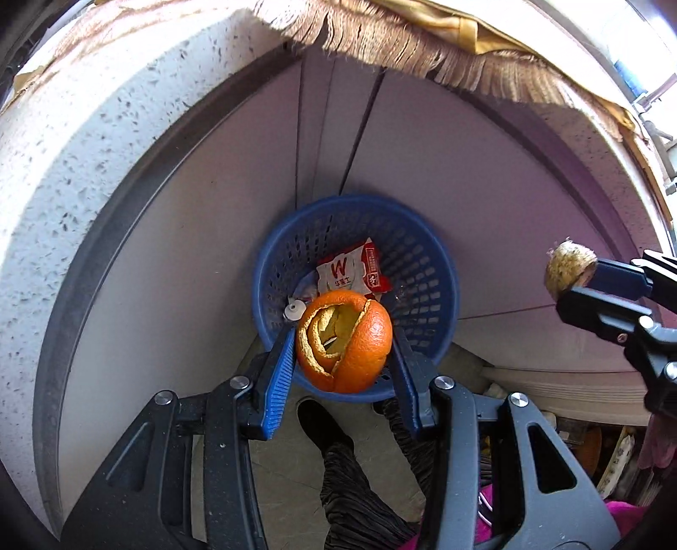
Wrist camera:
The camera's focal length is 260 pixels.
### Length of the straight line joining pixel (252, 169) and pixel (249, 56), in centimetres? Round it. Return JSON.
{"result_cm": 11}

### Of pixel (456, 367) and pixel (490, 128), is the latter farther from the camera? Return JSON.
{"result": false}

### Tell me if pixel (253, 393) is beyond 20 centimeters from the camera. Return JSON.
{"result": false}

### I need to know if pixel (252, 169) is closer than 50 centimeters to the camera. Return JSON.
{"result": true}

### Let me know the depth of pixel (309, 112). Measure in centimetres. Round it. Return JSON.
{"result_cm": 20}

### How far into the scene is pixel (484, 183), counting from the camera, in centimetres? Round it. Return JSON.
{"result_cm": 21}

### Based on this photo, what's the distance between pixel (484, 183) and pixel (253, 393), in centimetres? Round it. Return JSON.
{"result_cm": 25}

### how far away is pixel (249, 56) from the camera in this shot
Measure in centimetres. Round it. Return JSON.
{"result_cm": 8}

